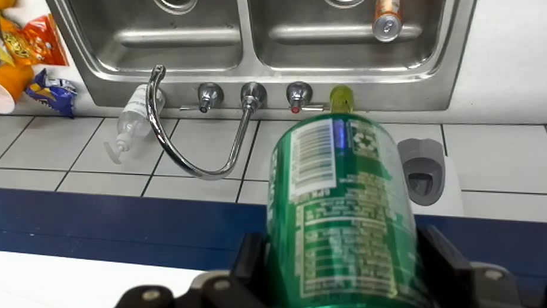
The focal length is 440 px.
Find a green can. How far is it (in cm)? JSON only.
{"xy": [344, 267], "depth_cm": 12.4}
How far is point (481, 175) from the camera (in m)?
0.838
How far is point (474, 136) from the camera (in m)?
0.905
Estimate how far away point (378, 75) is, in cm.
89.2
